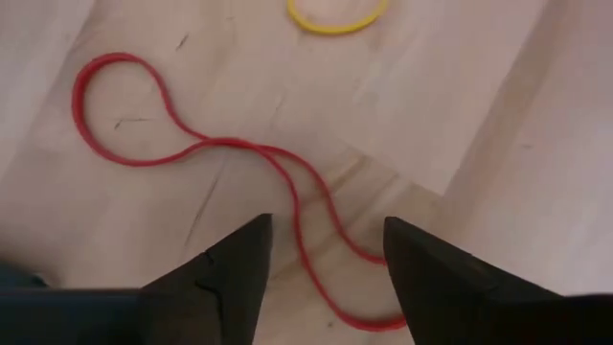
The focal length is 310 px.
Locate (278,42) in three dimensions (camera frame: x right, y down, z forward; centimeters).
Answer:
(-0.9, -4.5, 10.5)

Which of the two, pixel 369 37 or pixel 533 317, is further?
pixel 369 37

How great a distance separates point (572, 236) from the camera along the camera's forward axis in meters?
0.12

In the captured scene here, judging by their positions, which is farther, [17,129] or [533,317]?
[17,129]

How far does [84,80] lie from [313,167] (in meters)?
0.08

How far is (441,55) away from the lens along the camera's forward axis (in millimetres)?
109

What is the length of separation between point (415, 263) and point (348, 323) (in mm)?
45

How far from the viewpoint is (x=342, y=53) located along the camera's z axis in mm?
107

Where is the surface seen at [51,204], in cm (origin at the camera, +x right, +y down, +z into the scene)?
(-8.4, 1.0, 10.2)

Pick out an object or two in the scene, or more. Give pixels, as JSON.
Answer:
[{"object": "red rubber band", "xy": [220, 142]}]

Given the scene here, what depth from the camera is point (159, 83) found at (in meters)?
0.10

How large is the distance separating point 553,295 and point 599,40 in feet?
0.36

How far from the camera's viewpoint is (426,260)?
76mm

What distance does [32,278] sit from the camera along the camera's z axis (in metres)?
0.10

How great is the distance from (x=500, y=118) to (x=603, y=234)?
0.202ft

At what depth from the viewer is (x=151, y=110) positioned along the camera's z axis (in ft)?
0.34

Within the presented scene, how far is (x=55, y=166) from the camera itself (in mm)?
101
